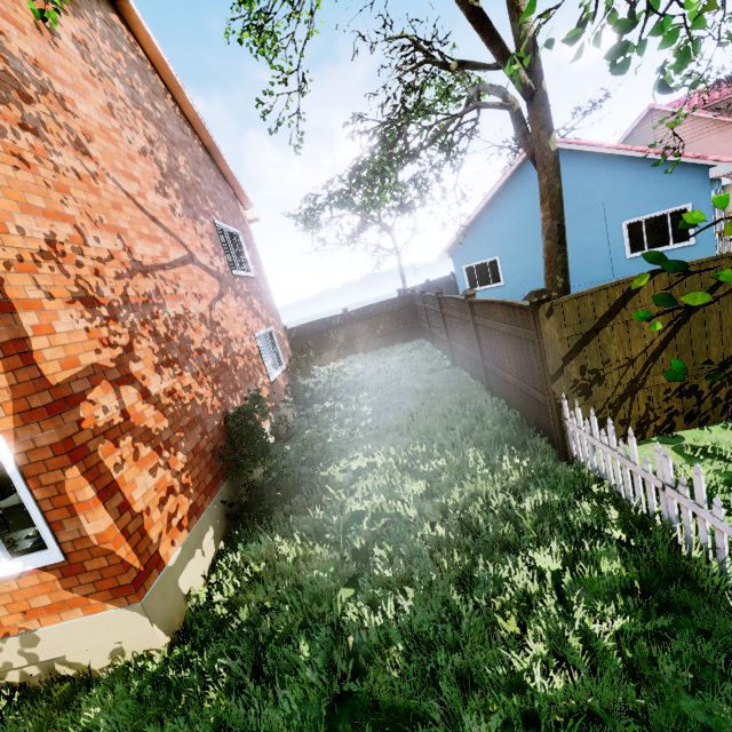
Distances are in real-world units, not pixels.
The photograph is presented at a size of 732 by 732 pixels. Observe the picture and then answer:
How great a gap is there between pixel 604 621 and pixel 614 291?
12.8ft

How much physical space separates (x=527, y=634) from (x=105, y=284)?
600cm

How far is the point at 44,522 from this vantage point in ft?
11.8

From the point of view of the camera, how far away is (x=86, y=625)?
3.89m

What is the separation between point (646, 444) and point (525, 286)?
13.5m

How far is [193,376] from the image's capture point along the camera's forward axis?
616 cm

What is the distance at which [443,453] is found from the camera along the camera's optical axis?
20.9ft

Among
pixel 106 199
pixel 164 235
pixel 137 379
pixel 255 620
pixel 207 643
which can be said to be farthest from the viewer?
pixel 164 235

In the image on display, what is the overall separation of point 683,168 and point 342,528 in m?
16.1

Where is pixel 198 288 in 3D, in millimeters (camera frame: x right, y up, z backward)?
(-3326, 1533, -7266)

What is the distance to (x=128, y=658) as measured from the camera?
399cm

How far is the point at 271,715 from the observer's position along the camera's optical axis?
297cm

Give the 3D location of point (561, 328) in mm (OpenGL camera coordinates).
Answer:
(2685, 512, -5039)

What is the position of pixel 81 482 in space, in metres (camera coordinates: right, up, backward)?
(-2.76, -1.13, -3.56)

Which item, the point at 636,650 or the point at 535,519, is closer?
the point at 636,650

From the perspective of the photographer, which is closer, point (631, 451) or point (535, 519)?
point (631, 451)

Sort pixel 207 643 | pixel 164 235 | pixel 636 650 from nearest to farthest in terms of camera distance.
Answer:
pixel 636 650, pixel 207 643, pixel 164 235

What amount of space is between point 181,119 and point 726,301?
37.4 ft

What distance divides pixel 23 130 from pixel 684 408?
9.06 metres

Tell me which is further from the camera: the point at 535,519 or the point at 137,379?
the point at 137,379

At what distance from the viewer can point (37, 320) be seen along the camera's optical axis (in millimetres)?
3568

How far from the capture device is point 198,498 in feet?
17.5

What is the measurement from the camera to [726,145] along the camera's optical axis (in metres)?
23.4
